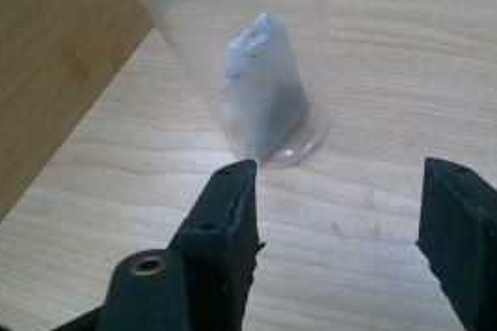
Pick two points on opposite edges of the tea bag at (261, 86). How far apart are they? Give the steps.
Physical size ≈ 2.7 cm
Edge pixels: (225, 97), (298, 76)
Size in the image = √((298 - 225)² + (97 - 76)²) = 76 px
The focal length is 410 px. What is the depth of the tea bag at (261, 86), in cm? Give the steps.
Distance = focal length · physical size / size in the image = 410 · 2.7 / 76 = 14.6 cm
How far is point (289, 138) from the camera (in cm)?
17.3
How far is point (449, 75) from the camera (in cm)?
20.4
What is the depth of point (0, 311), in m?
0.160
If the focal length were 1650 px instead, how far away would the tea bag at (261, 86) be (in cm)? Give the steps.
Distance = focal length · physical size / size in the image = 1650 · 2.7 / 76 = 58.6 cm
